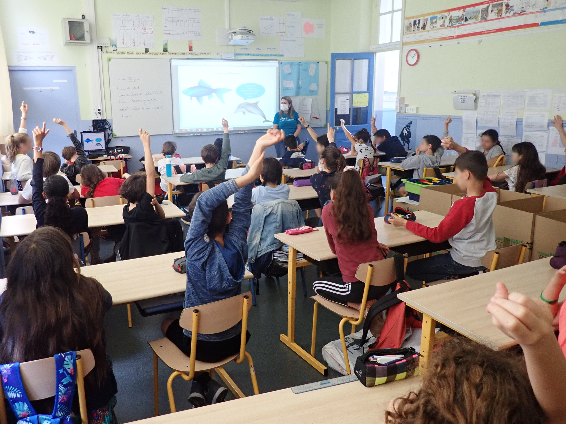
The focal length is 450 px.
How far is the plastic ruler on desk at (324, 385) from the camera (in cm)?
149.0
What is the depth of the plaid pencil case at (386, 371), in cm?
151.7
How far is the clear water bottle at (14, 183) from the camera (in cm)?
501.6
